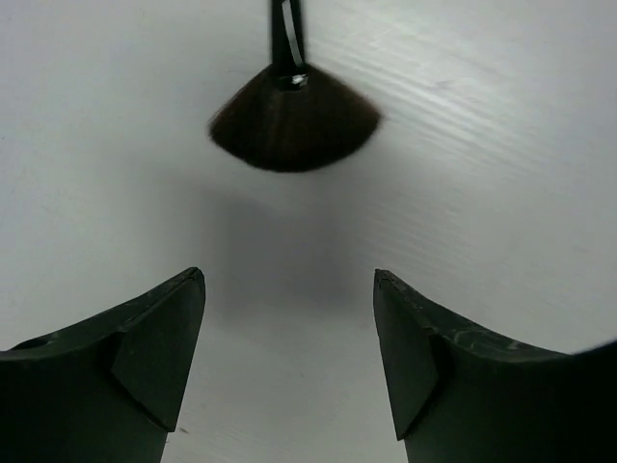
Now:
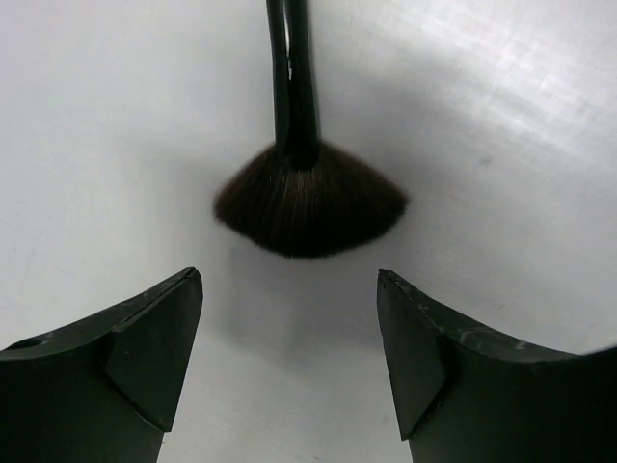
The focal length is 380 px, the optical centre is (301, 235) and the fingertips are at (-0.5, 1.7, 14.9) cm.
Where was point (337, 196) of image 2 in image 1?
[323, 115]
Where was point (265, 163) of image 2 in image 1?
[259, 87]
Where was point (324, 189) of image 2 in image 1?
[311, 110]
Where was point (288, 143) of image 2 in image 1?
[282, 64]
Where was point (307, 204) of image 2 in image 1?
[296, 125]
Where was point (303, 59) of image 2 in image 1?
out of view
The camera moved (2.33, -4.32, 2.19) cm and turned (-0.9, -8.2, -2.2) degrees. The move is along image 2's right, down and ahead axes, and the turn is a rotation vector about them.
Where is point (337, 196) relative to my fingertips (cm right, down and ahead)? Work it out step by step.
Same point in image 1: (323, 115)
Lens distortion: small
Corrected for the turn = (323, 115) rotated by (0.9, 8.2, 2.2) degrees = (384, 108)
Shift in y = 108 − 196 = -88 px
Pixels from centre = 108 − 235 = -127 px
Depth = (focal length × move down − pixels from centre × move ahead) ÷ shift = (380 × (-4.32) − (-127) × 2.19) ÷ (-88) = (-1641.6 − (-278.13)) ÷ (-88) = -1363.47 ÷ (-88) = 15.5 cm
Right of the camera = (x − centre x) × depth ÷ focal length = (337 − 301) × 15.5 ÷ 380 = 1.5 cm
Down from the camera = (y − centre y) × depth ÷ focal length = (196 − 235) × 15.5 ÷ 380 = -1.6 cm
From the fingertips = (right, down, depth) − fingertips = (1.5, -1.6, 15.5) − (-0.5, 1.7, 14.9) = (2.0, -3.3, 0.6) cm
Between the fingers? no
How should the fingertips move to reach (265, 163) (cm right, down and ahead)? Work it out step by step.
Same point in image 1: (259, 87)
Lens distortion: small
Corrected for the turn = (259, 87) rotated by (0.9, 8.2, 2.2) degrees = (319, 80)
Shift in y = 80 − 163 = -83 px
Pixels from centre = 80 − 235 = -155 px
Depth = (focal length × move down − pixels from centre × move ahead) ÷ shift = (380 × (-4.32) − (-155) × 2.19) ÷ (-83) = (-1641.6 − (-339.45)) ÷ (-83) = -1302.15 ÷ (-83) = 15.7 cm
Right of the camera = (x − centre x) × depth ÷ focal length = (265 − 301) × 15.7 ÷ 380 = -1.5 cm
Down from the camera = (y − centre y) × depth ÷ focal length = (163 − 235) × 15.7 ÷ 380 = -3.0 cm
From the fingertips = (right, down, depth) − fingertips = (-1.5, -3.0, 15.7) − (-0.5, 1.7, 14.9) = (-1.0, -4.7, 0.8) cm
Between the fingers? no
